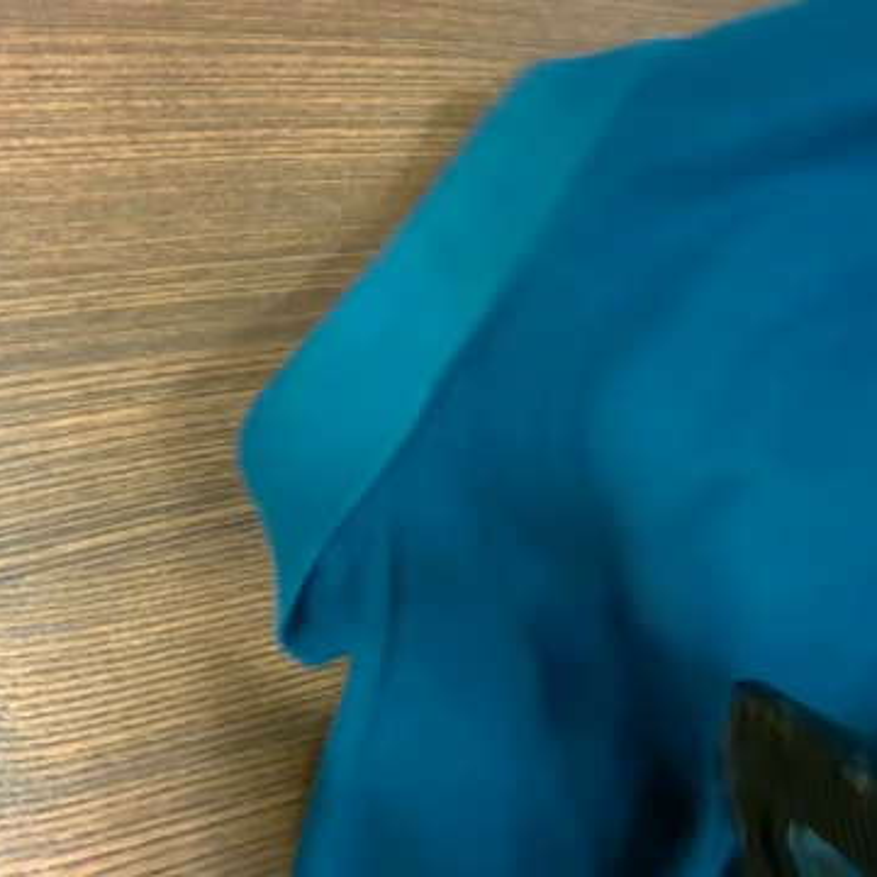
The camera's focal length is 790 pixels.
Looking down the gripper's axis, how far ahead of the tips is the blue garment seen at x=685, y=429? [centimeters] 14.9
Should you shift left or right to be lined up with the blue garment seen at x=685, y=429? right
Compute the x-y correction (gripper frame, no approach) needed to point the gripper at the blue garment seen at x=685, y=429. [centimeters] right by 10.6 / down by 3.2
